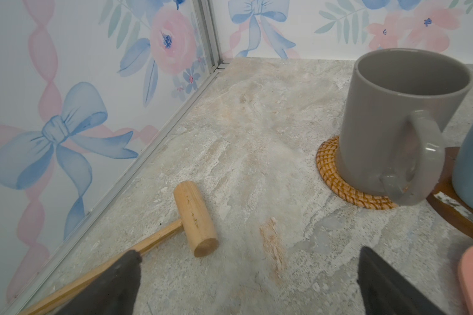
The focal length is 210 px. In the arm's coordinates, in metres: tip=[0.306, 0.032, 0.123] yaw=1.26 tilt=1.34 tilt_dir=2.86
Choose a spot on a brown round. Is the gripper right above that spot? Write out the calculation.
Brown round: pixel (472, 223)
Going straight down, the gripper lands: below the picture
Gap right in the picture ≈ 0.191 m
Gap up in the picture ≈ 0.057 m
Picture right, in the arm's axes = (cos(yaw), sin(yaw)) = (cos(1.26), sin(1.26)) = (0.306, 0.952)
Picture up, in the arm's axes = (-sin(yaw), cos(yaw)) = (-0.952, 0.306)
Move = gap right · picture right + gap up · picture up = 0.191 · (0.306, 0.952) + 0.057 · (-0.952, 0.306) = (0.004, 0.199) m
Target = tip + move = (0.306, 0.032) + (0.004, 0.199) = (0.310, 0.231) m
Distance to move = √(0.004² + 0.199²) = 0.199 m
Lined up (within 0.02 m)? 0.199 ≥ 0.02, so no
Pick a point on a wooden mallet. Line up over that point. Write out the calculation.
Wooden mallet: pixel (196, 218)
Going straight down, the gripper lands: below the picture
Gap right in the picture ≈ -0.056 m
Gap up in the picture ≈ 0.073 m
Picture right, in the arm's axes = (cos(yaw), sin(yaw)) = (cos(1.26), sin(1.26)) = (0.306, 0.952)
Picture up, in the arm's axes = (-sin(yaw), cos(yaw)) = (-0.952, 0.306)
Move = gap right · picture right + gap up · picture up = -0.056 · (0.306, 0.952) + 0.073 · (-0.952, 0.306) = (-0.087, -0.031) m
Target = tip + move = (0.306, 0.032) + (-0.087, -0.031) = (0.219, 0.001) m
Distance to move = √((-0.087)² + (-0.031)²) = 0.092 m
Lined up before the move (within 0.02 m)? 0.092 ≥ 0.02, so no
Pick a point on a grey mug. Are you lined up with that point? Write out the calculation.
Grey mug: pixel (383, 128)
Going straight down, the gripper lands: below the picture
Gap right in the picture ≈ 0.111 m
Gap up in the picture ≈ 0.095 m
Picture right, in the arm's axes = (cos(yaw), sin(yaw)) = (cos(1.26), sin(1.26)) = (0.306, 0.952)
Picture up, in the arm's axes = (-sin(yaw), cos(yaw)) = (-0.952, 0.306)
Move = gap right · picture right + gap up · picture up = 0.111 · (0.306, 0.952) + 0.095 · (-0.952, 0.306) = (-0.056, 0.135) m
Target = tip + move = (0.306, 0.032) + (-0.056, 0.135) = (0.250, 0.167) m
Distance to move = √((-0.056)² + 0.135²) = 0.146 m
Lined up (within 0.02 m)? 0.146 ≥ 0.02, so no
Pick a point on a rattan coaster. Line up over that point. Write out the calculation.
Rattan coaster: pixel (329, 170)
Going straight down, the gripper lands: below the picture
Gap right in the picture ≈ 0.091 m
Gap up in the picture ≈ 0.131 m
Picture right, in the arm's axes = (cos(yaw), sin(yaw)) = (cos(1.26), sin(1.26)) = (0.306, 0.952)
Picture up, in the arm's axes = (-sin(yaw), cos(yaw)) = (-0.952, 0.306)
Move = gap right · picture right + gap up · picture up = 0.091 · (0.306, 0.952) + 0.131 · (-0.952, 0.306) = (-0.097, 0.127) m
Target = tip + move = (0.306, 0.032) + (-0.097, 0.127) = (0.209, 0.159) m
Distance to move = √((-0.097)² + 0.127²) = 0.160 m
Lined up before the move (within 0.02 m)? 0.160 ≥ 0.02, so no
